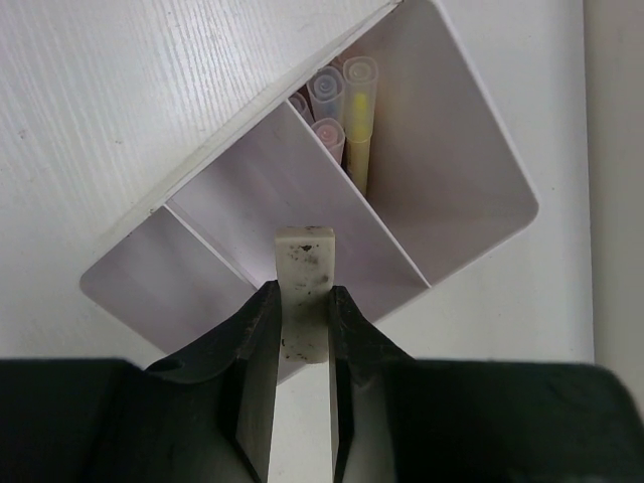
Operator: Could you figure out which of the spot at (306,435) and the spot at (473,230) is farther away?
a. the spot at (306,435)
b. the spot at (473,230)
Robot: a
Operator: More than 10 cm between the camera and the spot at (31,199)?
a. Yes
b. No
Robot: a
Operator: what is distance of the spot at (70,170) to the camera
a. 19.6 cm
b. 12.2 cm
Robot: a
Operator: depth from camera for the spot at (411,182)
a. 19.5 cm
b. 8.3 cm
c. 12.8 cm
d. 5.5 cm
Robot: a
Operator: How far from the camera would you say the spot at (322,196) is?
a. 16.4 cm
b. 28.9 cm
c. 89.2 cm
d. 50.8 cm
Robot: a
